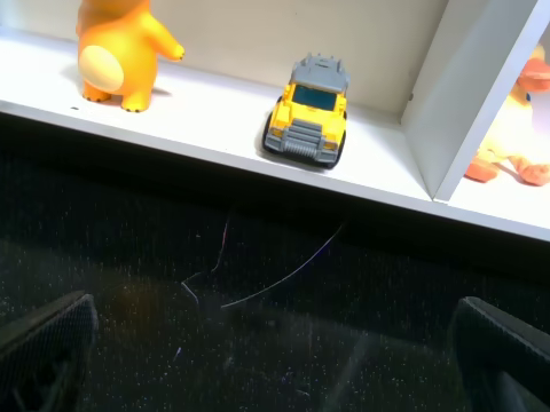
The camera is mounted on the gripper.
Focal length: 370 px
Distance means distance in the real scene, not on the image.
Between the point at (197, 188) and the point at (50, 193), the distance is 14.8 cm.
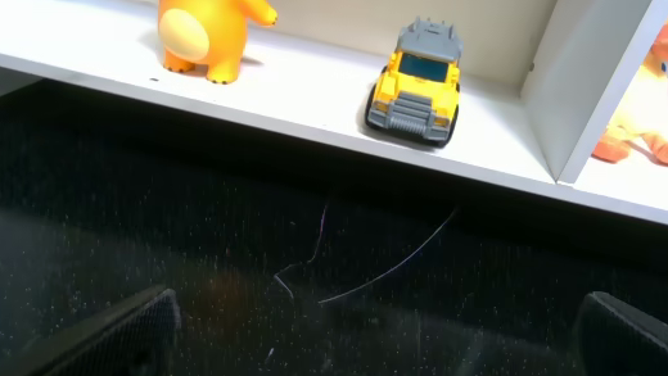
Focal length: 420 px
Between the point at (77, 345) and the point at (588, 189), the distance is 30.9 cm.
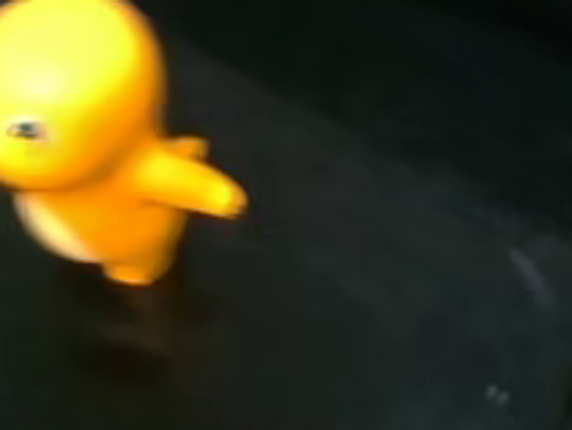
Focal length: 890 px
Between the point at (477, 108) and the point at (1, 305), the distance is 22.9 cm.
